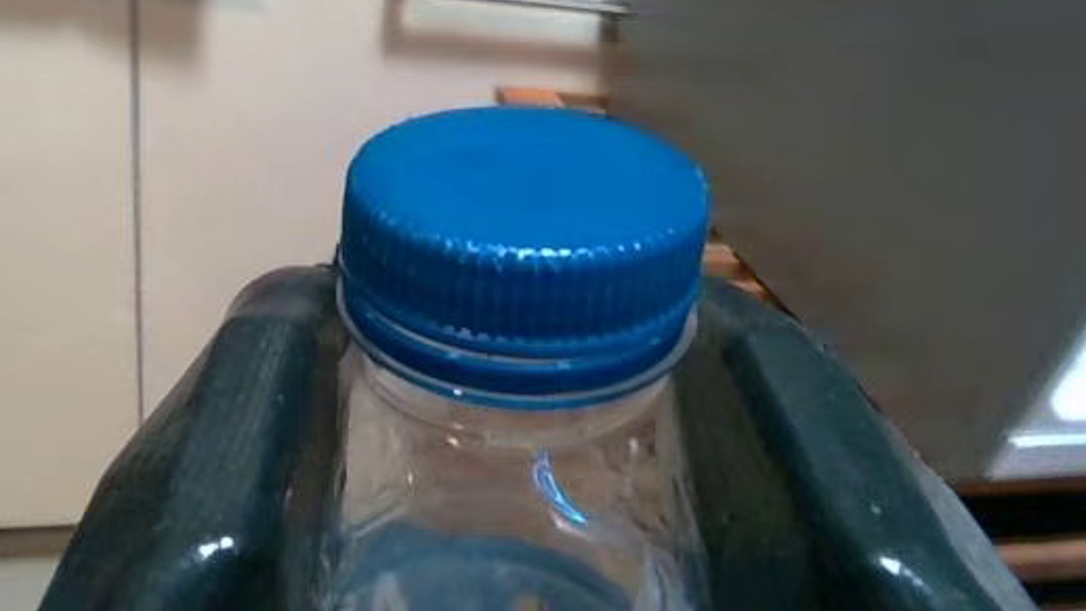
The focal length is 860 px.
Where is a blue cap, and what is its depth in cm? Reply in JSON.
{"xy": [526, 242], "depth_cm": 6.3}
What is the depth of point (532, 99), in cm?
70.5
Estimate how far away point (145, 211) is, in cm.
72.5
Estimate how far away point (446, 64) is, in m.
0.700
